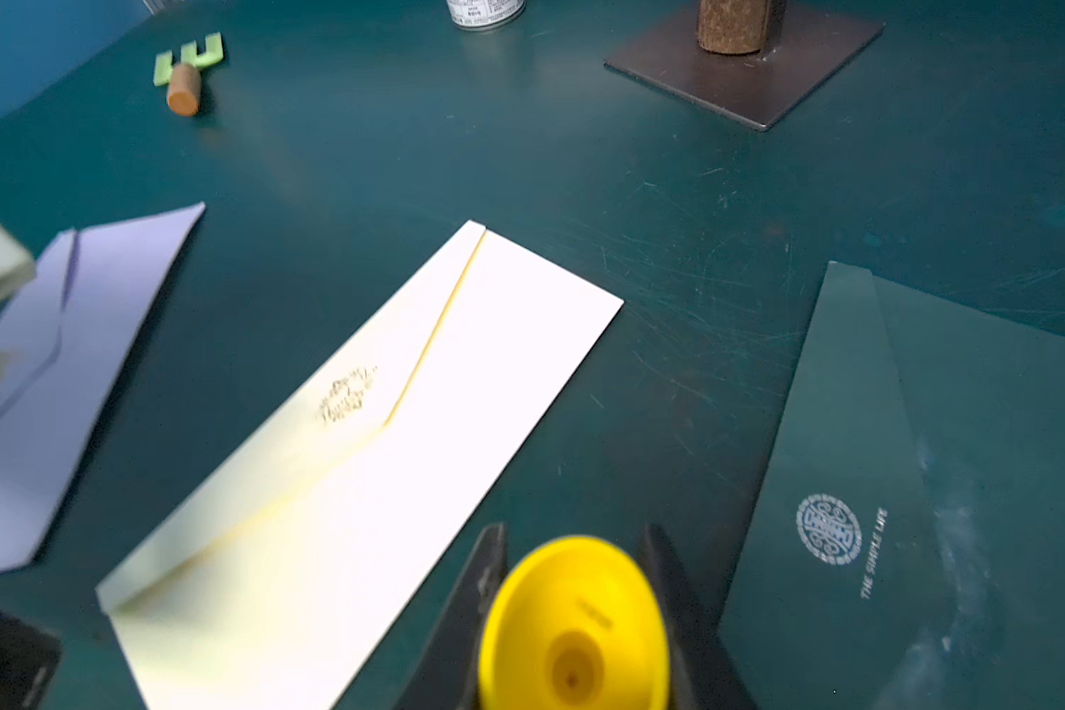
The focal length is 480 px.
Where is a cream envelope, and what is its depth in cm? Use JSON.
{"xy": [255, 599], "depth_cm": 18.8}
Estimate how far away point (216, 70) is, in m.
0.533
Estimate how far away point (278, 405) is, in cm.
24.4
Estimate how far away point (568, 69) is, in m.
0.406
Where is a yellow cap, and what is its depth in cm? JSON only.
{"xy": [583, 596], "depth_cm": 7.1}
